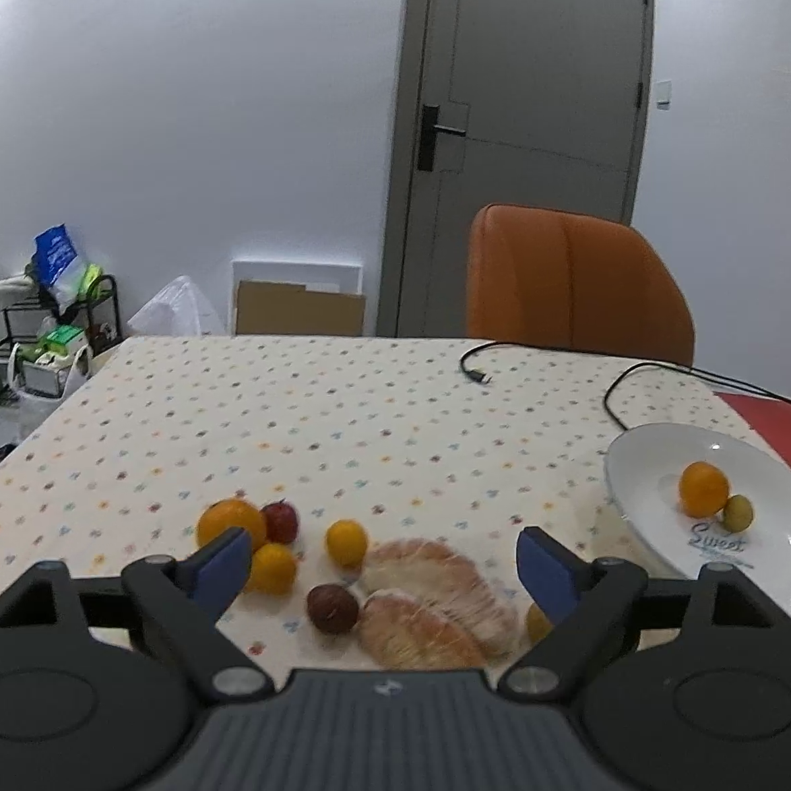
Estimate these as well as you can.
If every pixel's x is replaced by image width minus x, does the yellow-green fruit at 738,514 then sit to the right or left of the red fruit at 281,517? Left
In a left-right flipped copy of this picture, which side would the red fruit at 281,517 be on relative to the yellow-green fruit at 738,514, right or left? Right
